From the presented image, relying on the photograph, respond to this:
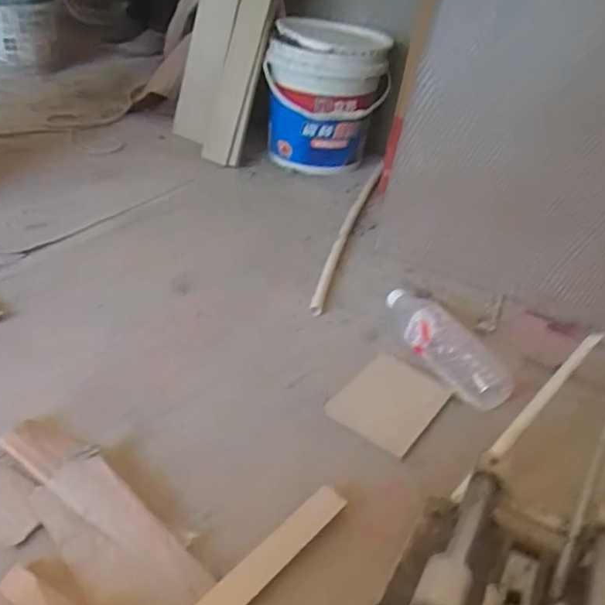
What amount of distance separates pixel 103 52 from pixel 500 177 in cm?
140.0

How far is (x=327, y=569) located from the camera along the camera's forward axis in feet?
1.753

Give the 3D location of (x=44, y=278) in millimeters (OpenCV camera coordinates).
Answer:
(-387, -37, 874)

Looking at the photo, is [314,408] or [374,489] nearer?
[374,489]

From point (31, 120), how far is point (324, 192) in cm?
70.7

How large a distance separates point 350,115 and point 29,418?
0.884 m

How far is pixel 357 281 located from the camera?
3.150 ft

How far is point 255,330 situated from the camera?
0.828 meters

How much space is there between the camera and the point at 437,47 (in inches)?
34.90

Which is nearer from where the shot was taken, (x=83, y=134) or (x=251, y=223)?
(x=251, y=223)

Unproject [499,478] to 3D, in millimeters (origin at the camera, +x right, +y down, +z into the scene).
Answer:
(174, 156, 520)

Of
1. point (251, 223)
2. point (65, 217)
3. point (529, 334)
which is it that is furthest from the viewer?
point (251, 223)

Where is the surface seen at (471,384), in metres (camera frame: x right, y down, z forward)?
(0.217, 0.105, 0.753)

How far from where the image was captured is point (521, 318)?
36.63 inches

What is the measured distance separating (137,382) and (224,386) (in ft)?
0.352

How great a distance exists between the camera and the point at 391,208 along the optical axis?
41.61 inches

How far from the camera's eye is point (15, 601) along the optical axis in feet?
1.626

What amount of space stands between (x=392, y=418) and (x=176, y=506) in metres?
0.269

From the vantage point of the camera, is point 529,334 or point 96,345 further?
point 529,334

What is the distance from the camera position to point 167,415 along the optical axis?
675 millimetres

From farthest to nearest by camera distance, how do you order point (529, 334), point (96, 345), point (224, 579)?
1. point (529, 334)
2. point (96, 345)
3. point (224, 579)

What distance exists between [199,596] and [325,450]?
8.14 inches

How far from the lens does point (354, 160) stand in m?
1.340
